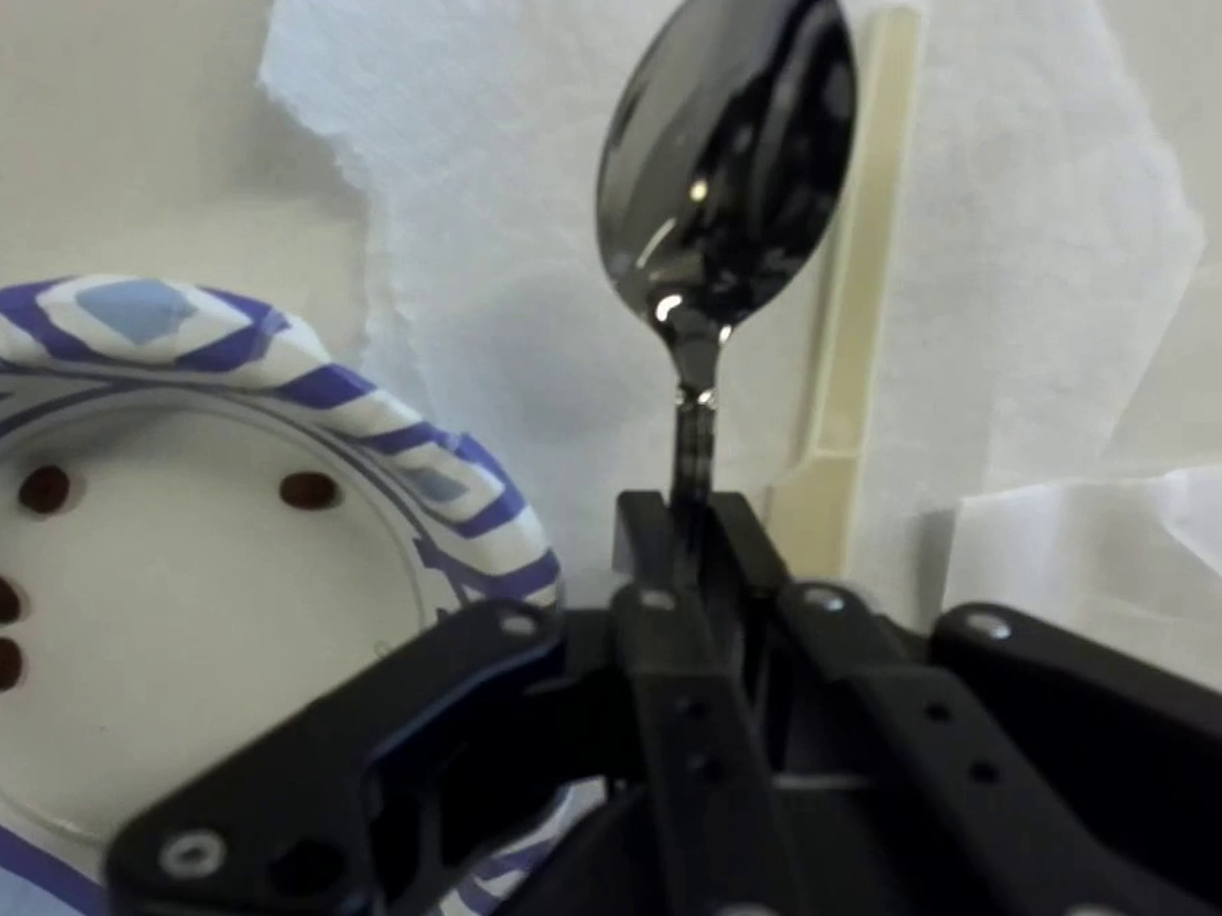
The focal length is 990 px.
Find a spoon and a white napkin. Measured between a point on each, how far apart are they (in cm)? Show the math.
Spoon: at (727, 142), depth ≈ 14.1 cm
White napkin: at (1183, 564), depth ≈ 21.3 cm
Difference across the image ≈ 13.3 cm
Depth difference = 21.3 - 14.1 = 7.2 cm
Straight-line distance = sqrt(difference across the image^2 + depth difference^2) = sqrt(13.3^2 + 7.2^2) = 15.1 cm
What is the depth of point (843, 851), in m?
0.087
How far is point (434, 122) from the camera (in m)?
0.176
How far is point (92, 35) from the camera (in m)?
0.169
